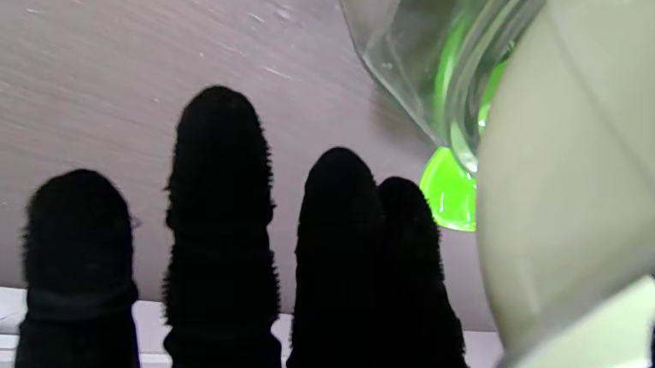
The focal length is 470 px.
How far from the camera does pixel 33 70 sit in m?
0.222

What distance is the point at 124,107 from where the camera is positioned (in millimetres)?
254

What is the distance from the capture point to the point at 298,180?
1.151 ft

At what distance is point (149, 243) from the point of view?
37.6 cm

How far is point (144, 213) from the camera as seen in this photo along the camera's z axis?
1.117ft

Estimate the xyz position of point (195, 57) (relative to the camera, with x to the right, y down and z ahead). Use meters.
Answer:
(-0.069, -0.065, 0.239)

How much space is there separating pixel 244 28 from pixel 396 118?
5.01 inches

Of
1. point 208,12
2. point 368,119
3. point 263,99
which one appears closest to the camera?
point 208,12

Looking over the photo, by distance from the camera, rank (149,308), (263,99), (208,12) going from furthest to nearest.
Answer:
(149,308), (263,99), (208,12)

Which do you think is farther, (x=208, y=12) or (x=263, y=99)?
(x=263, y=99)

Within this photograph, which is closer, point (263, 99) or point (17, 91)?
point (17, 91)

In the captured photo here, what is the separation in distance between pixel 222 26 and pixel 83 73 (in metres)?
0.075

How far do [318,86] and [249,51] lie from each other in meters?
0.049

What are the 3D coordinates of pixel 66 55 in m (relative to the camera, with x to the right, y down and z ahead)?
(-0.127, -0.063, 0.220)

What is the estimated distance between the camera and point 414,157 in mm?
362

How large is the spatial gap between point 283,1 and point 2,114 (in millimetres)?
160

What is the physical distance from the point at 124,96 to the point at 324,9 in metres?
0.116

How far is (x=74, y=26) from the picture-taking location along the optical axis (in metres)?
0.210

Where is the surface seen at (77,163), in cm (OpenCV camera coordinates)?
(-15.6, -1.3, 28.2)

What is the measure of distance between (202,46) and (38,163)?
13.2cm

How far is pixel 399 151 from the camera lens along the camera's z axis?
1.150 ft

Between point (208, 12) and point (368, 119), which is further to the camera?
point (368, 119)

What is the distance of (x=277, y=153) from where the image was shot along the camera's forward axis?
321 mm
